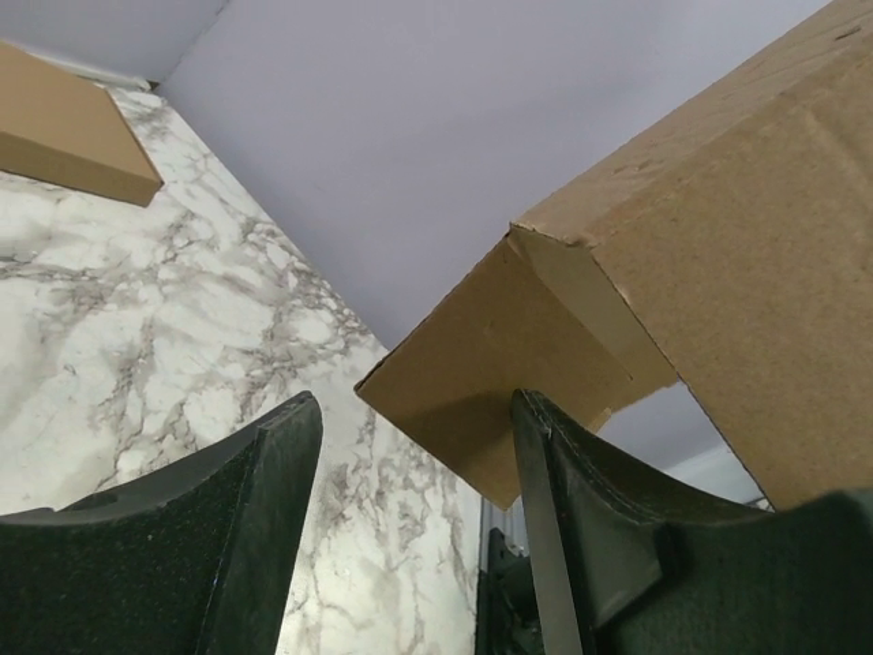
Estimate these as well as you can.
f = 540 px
### How far does the camera sit from the cardboard at (x=704, y=258)?
A: 9.3 cm B: 4.2 cm C: 20.5 cm
A

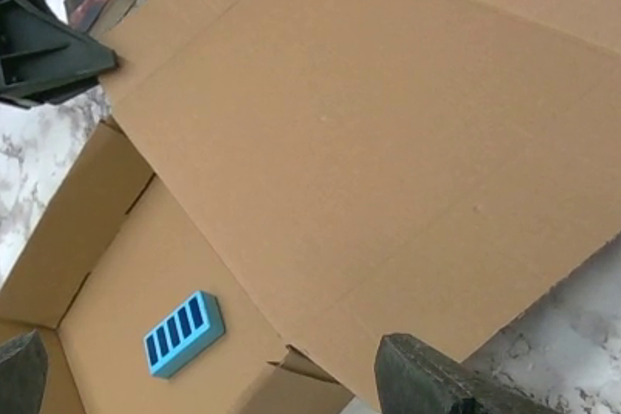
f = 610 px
### How far does the camera sit from the cardboard at (x=397, y=115)?
A: 18.4 cm B: 29.0 cm C: 45.6 cm
B

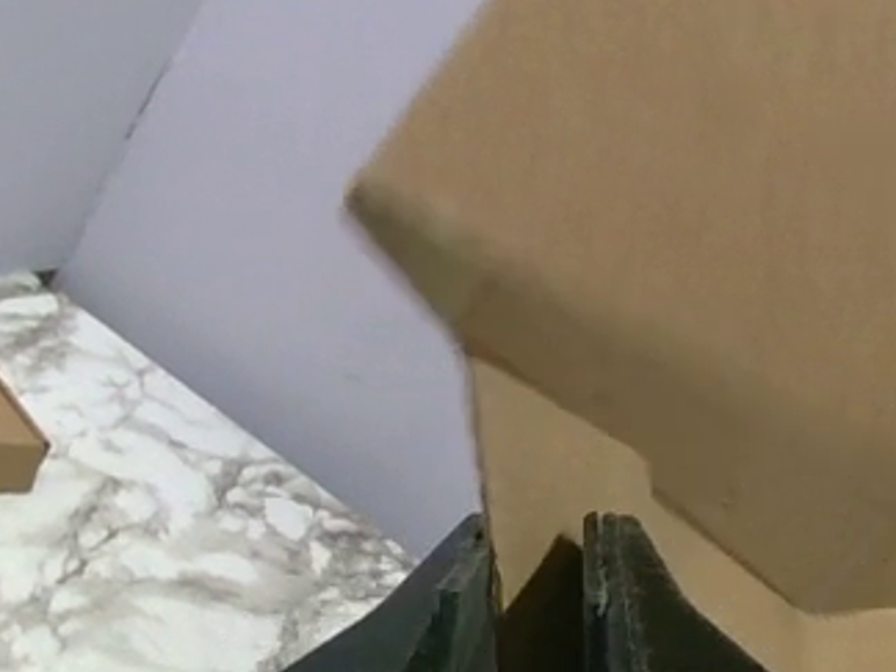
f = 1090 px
### How far does the camera sit from the box at (x=717, y=178)?
A: 7.8 cm B: 28.7 cm C: 4.1 cm D: 15.0 cm
D

